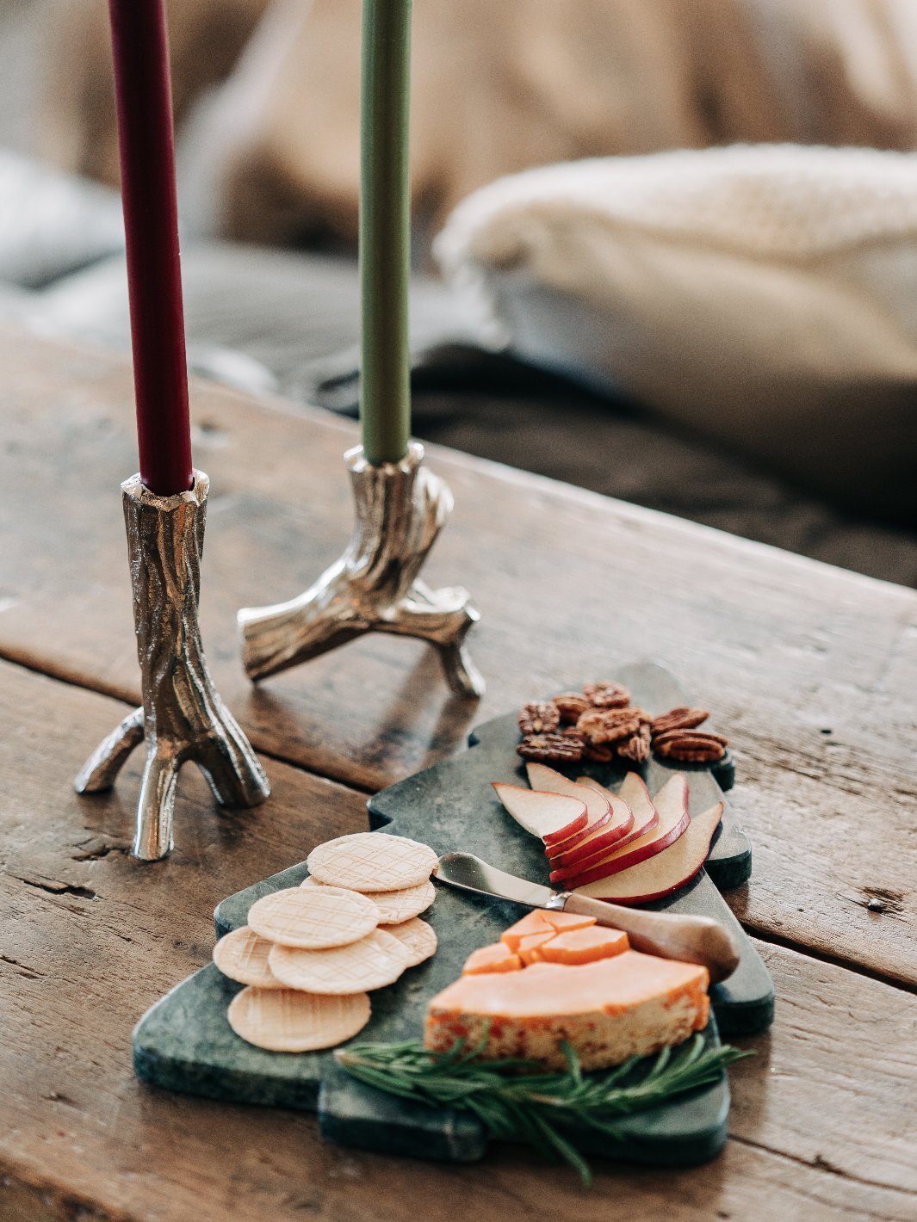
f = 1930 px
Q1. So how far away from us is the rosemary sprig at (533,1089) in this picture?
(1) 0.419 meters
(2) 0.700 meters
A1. 2

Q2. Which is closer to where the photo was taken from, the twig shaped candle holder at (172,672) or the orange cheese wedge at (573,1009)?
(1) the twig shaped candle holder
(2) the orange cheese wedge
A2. 2

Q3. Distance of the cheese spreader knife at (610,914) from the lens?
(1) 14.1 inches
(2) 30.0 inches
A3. 2

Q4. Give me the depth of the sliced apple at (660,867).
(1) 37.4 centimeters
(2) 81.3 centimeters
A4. 2

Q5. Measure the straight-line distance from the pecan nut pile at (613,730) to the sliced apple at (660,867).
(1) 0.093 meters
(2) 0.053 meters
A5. 1

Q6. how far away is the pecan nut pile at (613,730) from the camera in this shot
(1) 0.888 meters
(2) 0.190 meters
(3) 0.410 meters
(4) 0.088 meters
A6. 1

